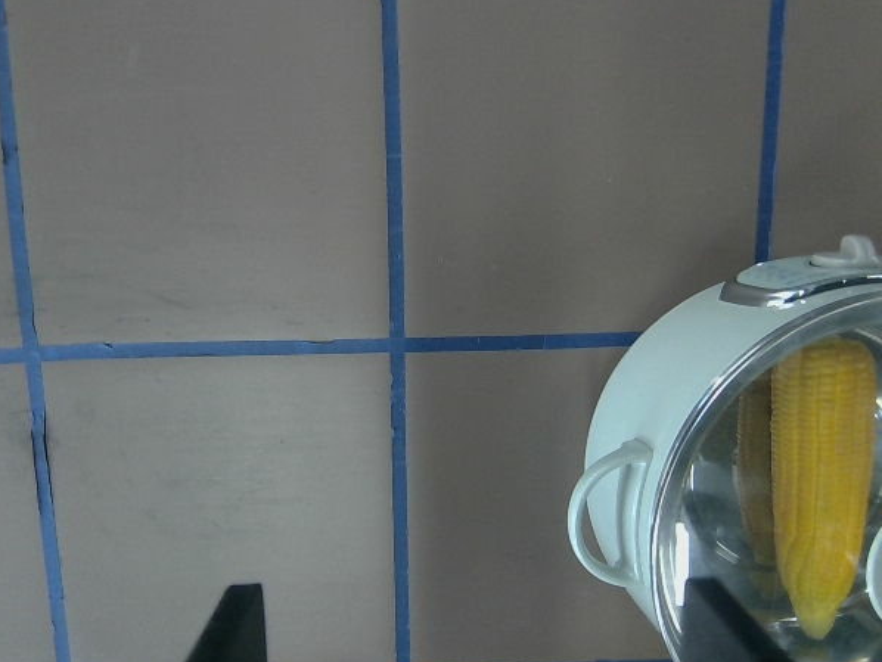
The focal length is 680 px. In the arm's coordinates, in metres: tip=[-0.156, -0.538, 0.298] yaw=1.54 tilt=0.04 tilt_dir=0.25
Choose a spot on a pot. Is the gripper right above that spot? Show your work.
Pot: at (657, 493)
Spot straight below the gripper: (428, 375)
Gap right in the picture ≈ 0.105 m
Gap up in the picture ≈ -0.034 m
Picture right, in the arm's axes = (cos(yaw), sin(yaw)) = (cos(1.54), sin(1.54)) = (0.031, 1.000)
Picture up, in the arm's axes = (-sin(yaw), cos(yaw)) = (-1.000, 0.031)
Move = gap right × picture right + gap up × picture up = 0.105 × (0.031, 1.000) + (-0.034) × (-1.000, 0.031) = (0.037, 0.104) m
Goal = tip + move = (-0.156, -0.538) + (0.037, 0.104) = (-0.119, -0.434) m
Length of the move = √(0.037² + 0.104²) = 0.110 m
Lined up (within 0.02 m)? 0.110 ≥ 0.02, so no
